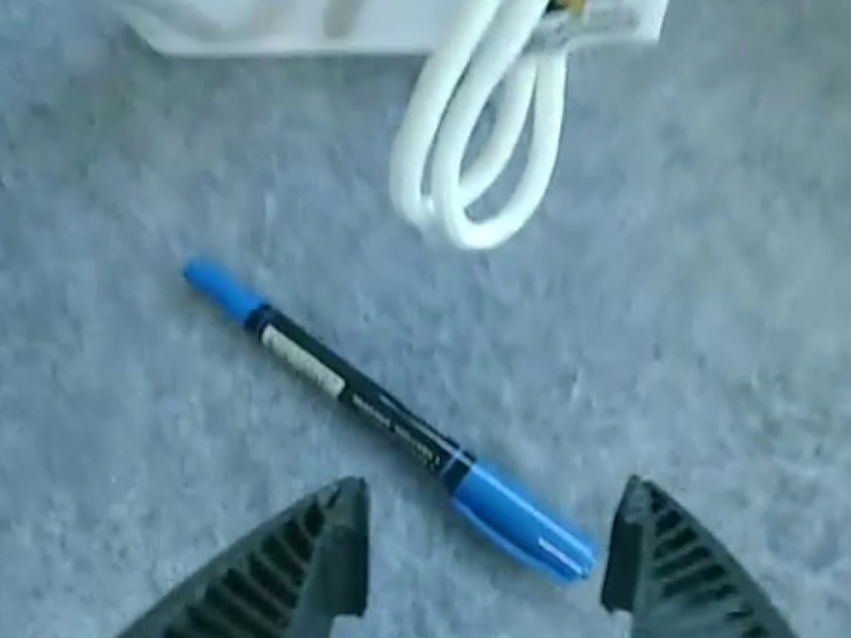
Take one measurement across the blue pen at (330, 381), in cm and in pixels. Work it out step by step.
Physical span ~ 13.7 cm
Endpoints: (183, 270), (588, 577)
Span in pixels = sqrt((588 - 183)**2 + (577 - 270)**2) = 508 px
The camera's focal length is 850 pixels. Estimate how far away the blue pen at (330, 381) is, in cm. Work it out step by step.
Distance from the camera = focal length * physical span / span in pixels = 850 * 13.7 / 508 = 22.9 cm
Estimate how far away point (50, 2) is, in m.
0.28
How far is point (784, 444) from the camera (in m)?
0.24
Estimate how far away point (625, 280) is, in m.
0.25
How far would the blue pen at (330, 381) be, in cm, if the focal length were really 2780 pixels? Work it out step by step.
Distance from the camera = focal length * physical span / span in pixels = 2780 * 13.7 / 508 = 75.0 cm
